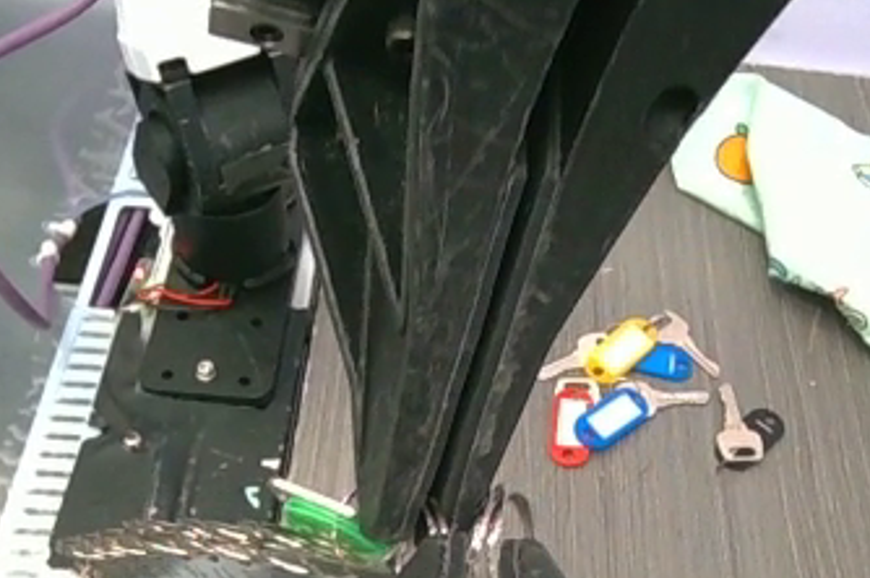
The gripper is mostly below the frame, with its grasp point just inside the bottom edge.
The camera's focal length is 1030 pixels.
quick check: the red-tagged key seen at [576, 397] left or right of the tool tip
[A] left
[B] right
[B] right
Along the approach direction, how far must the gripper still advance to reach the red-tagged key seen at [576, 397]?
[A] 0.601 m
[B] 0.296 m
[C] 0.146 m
[B] 0.296 m
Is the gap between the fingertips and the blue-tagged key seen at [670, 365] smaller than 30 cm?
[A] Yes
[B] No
[B] No
